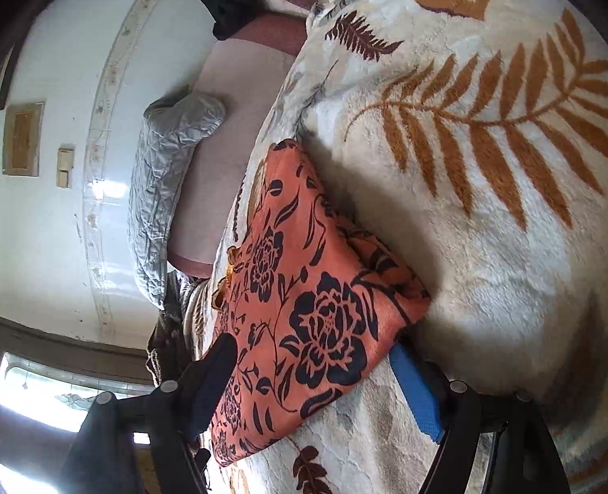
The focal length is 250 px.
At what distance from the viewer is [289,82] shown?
399 millimetres

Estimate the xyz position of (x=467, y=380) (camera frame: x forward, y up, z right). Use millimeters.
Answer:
(72, -51, 65)

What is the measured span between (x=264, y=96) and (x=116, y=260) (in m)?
0.986

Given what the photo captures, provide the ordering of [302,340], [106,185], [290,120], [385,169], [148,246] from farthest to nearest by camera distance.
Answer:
[106,185] > [148,246] > [290,120] > [302,340] > [385,169]

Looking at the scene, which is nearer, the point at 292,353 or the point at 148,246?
the point at 292,353

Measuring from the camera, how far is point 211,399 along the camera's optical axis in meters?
0.077

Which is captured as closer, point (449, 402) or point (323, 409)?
point (449, 402)

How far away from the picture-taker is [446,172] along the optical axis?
9.9cm

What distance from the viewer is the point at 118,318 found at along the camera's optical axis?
3.668ft

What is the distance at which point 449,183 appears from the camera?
0.320 feet

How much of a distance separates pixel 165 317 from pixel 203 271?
0.257 metres

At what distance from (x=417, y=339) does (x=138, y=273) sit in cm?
78.6

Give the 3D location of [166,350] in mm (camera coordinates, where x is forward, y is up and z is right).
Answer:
(743, -364, -503)

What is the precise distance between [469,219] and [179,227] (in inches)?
27.23

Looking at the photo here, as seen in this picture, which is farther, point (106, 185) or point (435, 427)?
point (106, 185)

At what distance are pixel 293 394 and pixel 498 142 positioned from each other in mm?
184

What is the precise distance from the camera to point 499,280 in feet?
0.230

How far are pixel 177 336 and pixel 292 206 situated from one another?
0.799 metres

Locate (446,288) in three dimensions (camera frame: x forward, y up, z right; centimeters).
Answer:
(9.1, -1.6, 6.0)

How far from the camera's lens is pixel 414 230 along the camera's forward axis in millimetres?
113

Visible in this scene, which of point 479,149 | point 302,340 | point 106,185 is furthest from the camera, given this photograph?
point 106,185

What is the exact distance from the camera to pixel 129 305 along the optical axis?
3.599 feet

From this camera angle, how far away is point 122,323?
114.4cm
